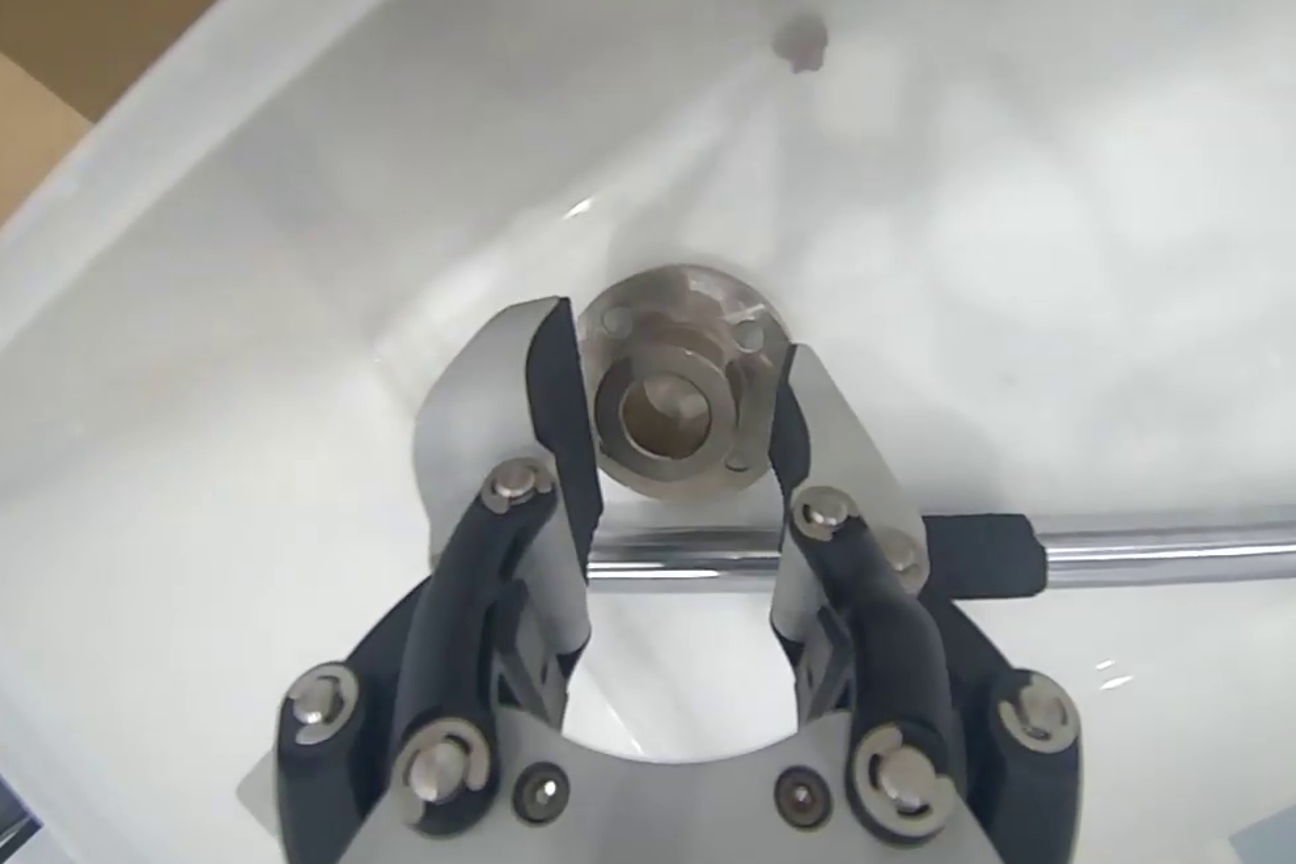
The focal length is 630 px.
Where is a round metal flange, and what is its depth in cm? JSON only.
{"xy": [684, 348], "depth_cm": 12.7}
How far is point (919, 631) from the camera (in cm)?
7.5
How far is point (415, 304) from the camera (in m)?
0.155
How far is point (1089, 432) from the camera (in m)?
0.141
